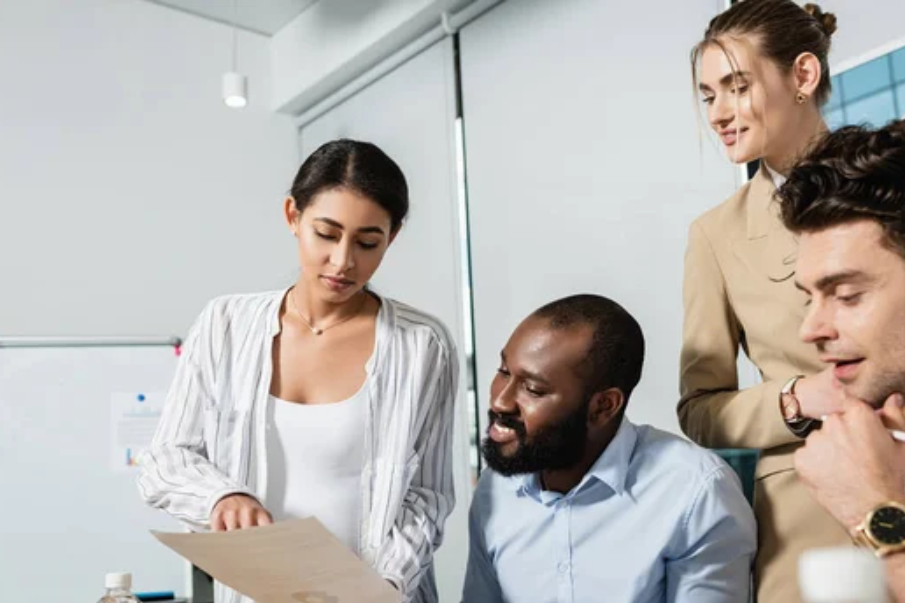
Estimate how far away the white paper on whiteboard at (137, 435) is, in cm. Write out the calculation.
Endpoints: (133, 392), (133, 468)
True size ≈ 30.8 cm
Apparent size = 468 - 392 = 76 px
Focal length ≈ 1020 px
Distance = focal length * true size / apparent size = 1020 * 30.8 / 76 = 413.4 cm
